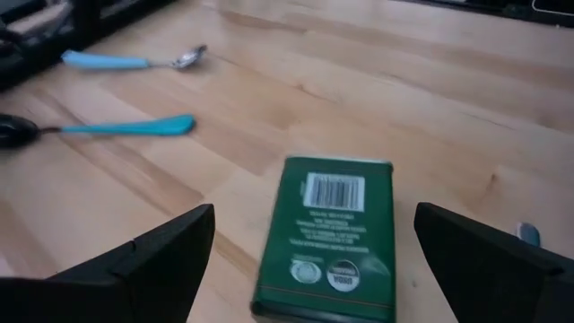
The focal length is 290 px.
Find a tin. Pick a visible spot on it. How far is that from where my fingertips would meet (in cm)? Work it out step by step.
Where the fingertips would meet: at (316, 215), depth ≈ 11.0 cm
Tin: at (327, 238), depth ≈ 12.9 cm
Ahead = object depth - fingertip depth = 12.9 - 11.0 = 1.9 cm
Right of the fingertips ≈ 0.7 cm
Down from the fingertips ≈ 1.4 cm
Distance = √(ahead² + right² + down²) = √(1.9² + 0.7² + 1.4²) = 2.5 cm
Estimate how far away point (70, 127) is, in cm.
24.2
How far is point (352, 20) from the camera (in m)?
0.309
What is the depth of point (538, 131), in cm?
19.0
